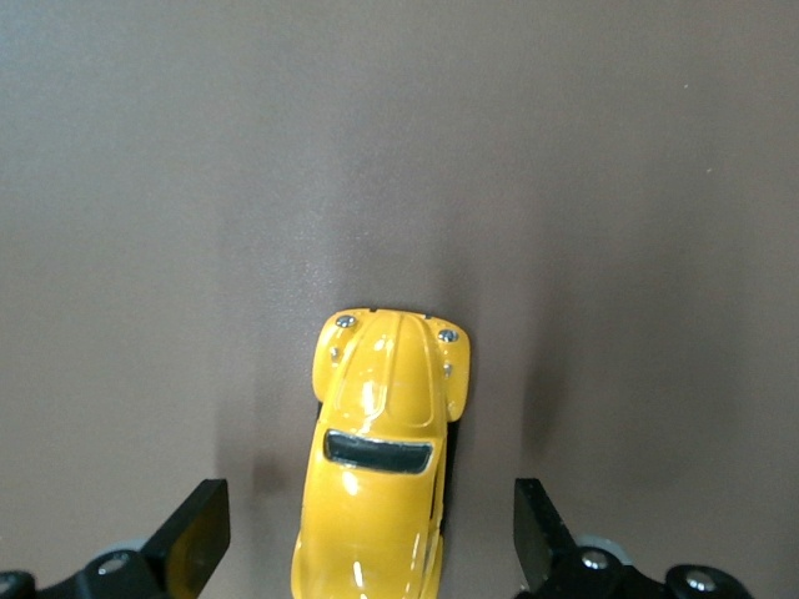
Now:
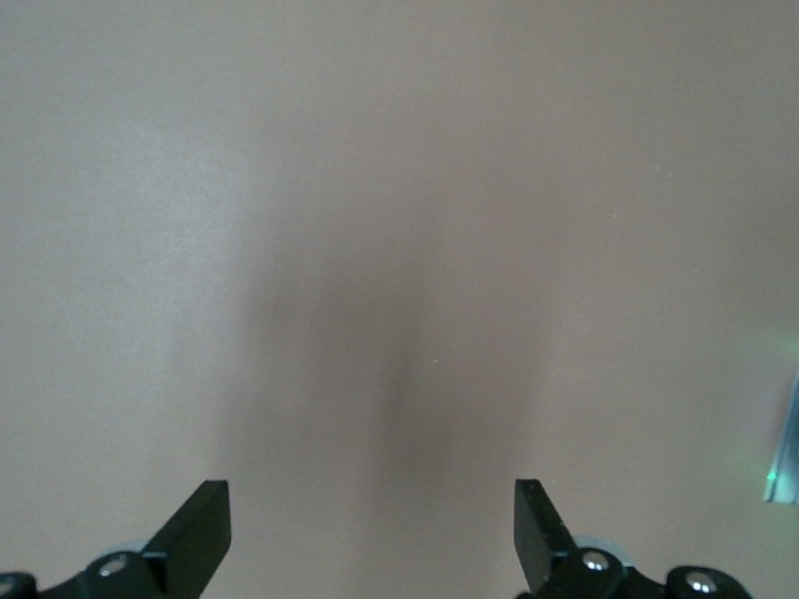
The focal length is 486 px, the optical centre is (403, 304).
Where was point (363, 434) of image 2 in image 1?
out of view
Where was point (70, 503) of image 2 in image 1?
out of view
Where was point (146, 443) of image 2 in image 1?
out of view
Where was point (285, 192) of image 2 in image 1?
[143, 286]
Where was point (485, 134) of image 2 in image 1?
[556, 48]
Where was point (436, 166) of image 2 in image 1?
[448, 154]
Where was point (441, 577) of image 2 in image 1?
out of view
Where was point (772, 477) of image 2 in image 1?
out of view
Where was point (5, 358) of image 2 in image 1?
out of view
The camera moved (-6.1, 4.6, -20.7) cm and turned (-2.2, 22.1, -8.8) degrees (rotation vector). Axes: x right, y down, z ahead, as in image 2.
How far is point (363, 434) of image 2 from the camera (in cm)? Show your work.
In image 1: out of view, so can't triangulate
Depth ≈ 35.6 cm
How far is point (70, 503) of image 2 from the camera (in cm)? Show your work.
In image 1: out of view, so can't triangulate
Depth ≈ 30.0 cm
